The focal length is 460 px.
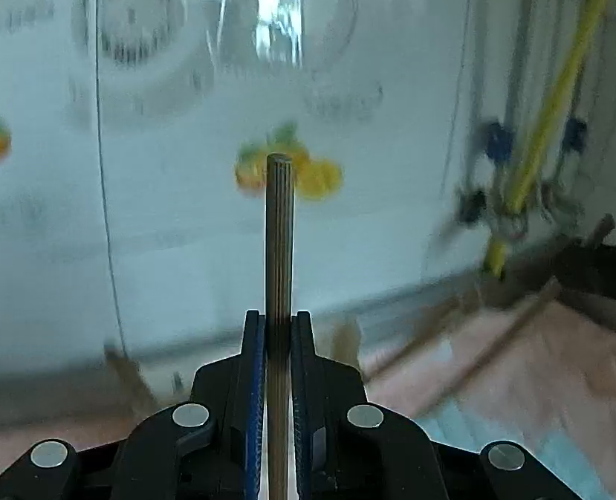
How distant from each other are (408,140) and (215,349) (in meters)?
0.26

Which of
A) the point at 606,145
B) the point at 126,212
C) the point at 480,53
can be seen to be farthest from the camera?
the point at 606,145

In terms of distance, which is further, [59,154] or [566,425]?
[566,425]

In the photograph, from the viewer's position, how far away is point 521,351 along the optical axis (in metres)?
0.57

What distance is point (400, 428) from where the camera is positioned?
3.07 inches

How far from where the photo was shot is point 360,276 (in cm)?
46.5

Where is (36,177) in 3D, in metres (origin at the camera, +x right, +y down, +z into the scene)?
(-0.181, -0.045, 0.264)

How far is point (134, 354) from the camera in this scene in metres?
0.37

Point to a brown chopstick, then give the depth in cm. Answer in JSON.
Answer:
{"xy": [279, 235], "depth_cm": 11.1}

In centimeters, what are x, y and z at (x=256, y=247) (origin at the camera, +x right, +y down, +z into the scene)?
(-4.3, -0.2, 38.2)

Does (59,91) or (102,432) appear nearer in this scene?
(59,91)

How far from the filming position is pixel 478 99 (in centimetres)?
43.9

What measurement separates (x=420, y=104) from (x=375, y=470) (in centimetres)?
38.3

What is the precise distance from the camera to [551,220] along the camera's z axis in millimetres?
539

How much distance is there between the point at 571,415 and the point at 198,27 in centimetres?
57.1

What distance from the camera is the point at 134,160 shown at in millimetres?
296

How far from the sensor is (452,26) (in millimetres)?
379

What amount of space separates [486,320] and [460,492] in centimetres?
52.8
